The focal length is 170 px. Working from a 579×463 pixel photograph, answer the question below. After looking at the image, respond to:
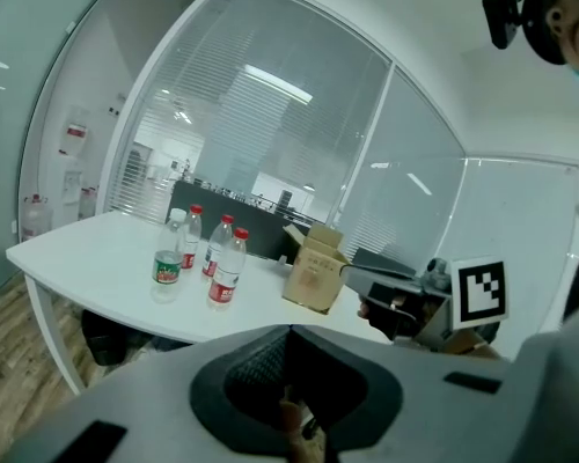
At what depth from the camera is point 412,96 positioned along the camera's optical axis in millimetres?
1002

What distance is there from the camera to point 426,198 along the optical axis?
4.097 feet

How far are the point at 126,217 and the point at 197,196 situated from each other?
38.1cm

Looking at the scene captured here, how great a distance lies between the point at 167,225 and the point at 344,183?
3.149 ft

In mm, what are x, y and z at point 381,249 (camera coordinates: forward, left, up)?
(1213, -686, -131)

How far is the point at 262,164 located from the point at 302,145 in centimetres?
25.1

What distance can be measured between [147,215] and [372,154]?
1.35 meters

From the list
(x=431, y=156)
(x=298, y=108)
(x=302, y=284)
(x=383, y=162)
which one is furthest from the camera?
(x=431, y=156)

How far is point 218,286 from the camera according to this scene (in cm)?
39.8

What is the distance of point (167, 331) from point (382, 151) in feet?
4.49

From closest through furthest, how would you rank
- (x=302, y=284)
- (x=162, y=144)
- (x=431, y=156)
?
(x=302, y=284), (x=162, y=144), (x=431, y=156)

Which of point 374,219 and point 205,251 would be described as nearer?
point 205,251

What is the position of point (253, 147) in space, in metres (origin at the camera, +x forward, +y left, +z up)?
(0.851, 0.188, 0.438)

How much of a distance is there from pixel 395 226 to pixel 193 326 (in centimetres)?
136.0

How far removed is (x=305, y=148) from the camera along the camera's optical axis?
91.8 centimetres

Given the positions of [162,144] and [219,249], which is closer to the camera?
[219,249]

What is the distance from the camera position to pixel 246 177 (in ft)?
2.90

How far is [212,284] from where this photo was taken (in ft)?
1.34

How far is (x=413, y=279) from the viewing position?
19.6 centimetres

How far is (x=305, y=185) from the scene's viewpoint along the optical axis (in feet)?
3.20

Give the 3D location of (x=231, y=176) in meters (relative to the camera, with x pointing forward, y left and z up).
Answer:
(0.860, 0.302, 0.287)

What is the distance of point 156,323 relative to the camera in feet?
0.95

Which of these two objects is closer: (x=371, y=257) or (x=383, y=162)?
(x=383, y=162)
